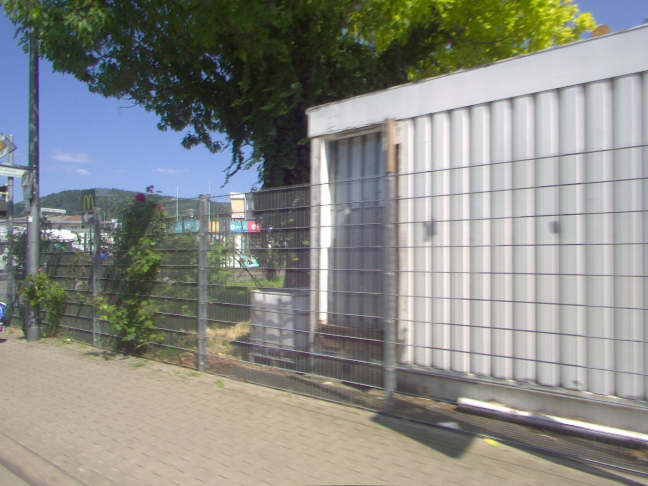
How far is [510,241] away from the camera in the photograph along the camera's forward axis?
3.30 meters

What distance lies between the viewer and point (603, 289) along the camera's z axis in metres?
2.95

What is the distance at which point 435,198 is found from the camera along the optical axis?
3.27 meters

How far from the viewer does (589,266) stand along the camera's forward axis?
9.66ft

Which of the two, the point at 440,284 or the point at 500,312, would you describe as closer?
the point at 500,312

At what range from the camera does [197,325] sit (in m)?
7.60

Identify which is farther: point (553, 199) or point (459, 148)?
point (459, 148)

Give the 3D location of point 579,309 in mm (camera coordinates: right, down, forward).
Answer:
(1996, 499, 2982)

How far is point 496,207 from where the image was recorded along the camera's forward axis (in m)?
3.41

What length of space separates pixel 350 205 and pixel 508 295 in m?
1.90

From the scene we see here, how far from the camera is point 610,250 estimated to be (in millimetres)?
2914

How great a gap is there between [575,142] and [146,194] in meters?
5.03

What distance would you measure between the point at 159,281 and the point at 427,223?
4.23 m

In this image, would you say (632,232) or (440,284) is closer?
(632,232)

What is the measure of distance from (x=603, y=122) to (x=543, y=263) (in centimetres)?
115

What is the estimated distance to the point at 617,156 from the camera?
9.68 feet

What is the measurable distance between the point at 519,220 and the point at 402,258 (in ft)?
3.76

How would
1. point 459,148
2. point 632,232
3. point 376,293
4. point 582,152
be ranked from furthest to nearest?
point 376,293 > point 459,148 > point 582,152 > point 632,232

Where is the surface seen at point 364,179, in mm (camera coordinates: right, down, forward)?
(460, -678, 4422)

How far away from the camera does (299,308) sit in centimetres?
480

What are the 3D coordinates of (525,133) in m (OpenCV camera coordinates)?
(1.73, -0.91, 3.33)

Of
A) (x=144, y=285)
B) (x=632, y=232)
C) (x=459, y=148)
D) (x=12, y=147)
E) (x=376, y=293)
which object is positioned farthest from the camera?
(x=12, y=147)

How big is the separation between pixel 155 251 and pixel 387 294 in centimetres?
337
